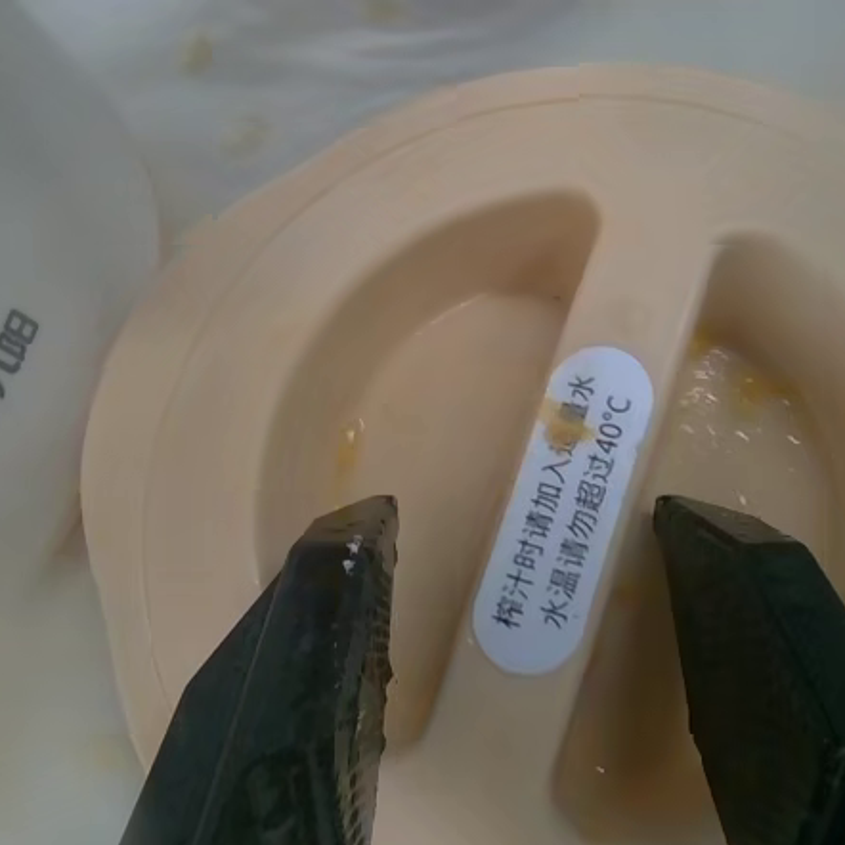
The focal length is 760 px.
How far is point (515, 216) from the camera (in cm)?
10.2
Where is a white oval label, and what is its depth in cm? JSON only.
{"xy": [566, 509], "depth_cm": 8.6}
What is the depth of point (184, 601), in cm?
9.6
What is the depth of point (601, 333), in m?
0.092
